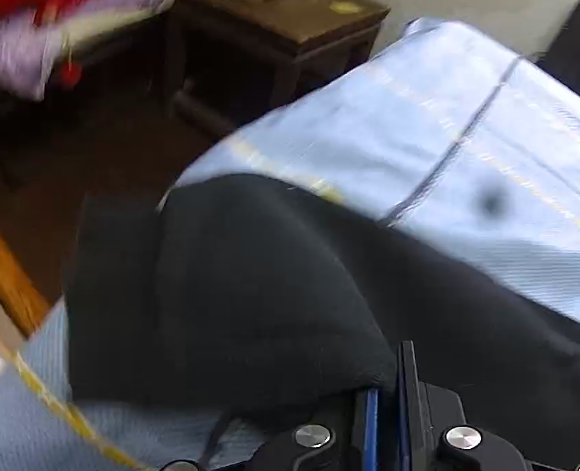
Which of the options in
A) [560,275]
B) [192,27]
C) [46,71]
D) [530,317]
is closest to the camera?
[530,317]

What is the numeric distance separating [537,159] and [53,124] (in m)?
1.395

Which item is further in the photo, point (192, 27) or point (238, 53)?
point (238, 53)

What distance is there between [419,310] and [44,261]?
3.448 feet

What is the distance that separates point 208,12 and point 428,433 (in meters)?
1.154

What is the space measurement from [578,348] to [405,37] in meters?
0.366

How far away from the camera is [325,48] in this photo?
1.037 meters

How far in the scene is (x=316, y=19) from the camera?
1.015 meters

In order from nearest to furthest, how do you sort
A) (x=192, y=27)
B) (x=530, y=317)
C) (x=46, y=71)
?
(x=530, y=317), (x=46, y=71), (x=192, y=27)

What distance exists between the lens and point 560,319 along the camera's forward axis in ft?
0.627

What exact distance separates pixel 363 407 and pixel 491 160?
0.892ft

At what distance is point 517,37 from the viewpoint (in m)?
1.021

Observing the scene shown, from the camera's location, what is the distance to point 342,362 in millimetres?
112

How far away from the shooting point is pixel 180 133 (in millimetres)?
1310

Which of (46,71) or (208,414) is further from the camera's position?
(46,71)

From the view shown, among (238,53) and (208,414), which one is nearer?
(208,414)

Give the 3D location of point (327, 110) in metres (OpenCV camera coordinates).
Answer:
(0.023, -0.084, 0.280)

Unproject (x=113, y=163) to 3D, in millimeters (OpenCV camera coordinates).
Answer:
(-539, -211, 1194)

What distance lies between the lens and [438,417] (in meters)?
0.083

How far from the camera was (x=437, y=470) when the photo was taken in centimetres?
6.8

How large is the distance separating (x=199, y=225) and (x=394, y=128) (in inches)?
6.88

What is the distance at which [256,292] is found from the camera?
142 millimetres

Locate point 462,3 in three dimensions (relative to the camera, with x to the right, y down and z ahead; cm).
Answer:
(47.4, -70.2, 105.6)
